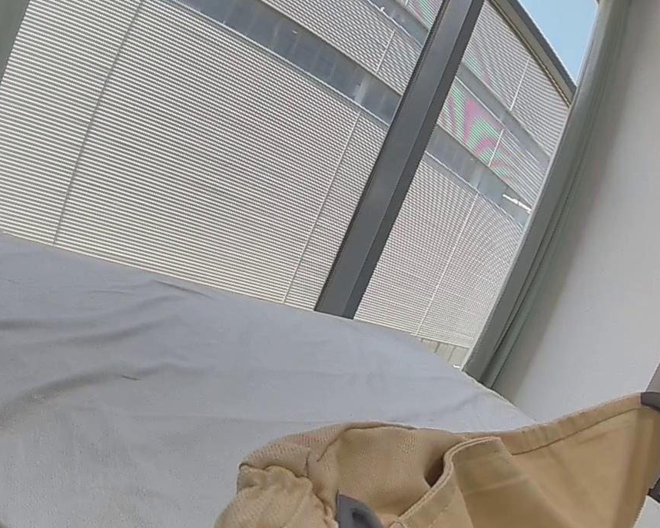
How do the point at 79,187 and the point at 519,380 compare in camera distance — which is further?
the point at 519,380

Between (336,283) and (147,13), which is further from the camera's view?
(336,283)

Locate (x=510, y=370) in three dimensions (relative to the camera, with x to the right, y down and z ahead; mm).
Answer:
(1016, 585, 2073)

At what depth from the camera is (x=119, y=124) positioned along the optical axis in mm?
1011

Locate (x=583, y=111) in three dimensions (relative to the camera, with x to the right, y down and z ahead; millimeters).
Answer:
(1401, -865, 1935)

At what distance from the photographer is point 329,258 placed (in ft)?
5.20

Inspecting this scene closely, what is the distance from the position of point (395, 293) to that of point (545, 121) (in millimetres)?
1385

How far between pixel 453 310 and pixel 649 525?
139.7 cm

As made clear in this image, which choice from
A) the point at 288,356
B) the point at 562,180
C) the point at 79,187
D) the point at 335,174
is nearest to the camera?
the point at 288,356

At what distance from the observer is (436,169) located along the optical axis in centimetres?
168.3

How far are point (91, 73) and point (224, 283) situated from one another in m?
0.78

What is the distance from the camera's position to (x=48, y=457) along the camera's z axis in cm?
30.0

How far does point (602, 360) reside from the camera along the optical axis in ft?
5.71

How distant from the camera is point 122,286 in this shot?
0.84 m

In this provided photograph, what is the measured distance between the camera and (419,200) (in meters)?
1.68

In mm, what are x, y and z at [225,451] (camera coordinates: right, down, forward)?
(-128, 230, 447)

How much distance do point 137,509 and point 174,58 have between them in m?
1.14

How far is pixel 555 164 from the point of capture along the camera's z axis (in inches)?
77.94

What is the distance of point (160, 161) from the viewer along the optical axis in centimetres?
110.9

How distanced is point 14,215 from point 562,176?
2.36 meters

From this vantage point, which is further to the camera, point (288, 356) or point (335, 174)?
point (335, 174)

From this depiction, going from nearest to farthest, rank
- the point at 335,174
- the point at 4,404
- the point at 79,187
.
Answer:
the point at 4,404, the point at 79,187, the point at 335,174

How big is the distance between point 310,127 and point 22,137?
35.61 inches
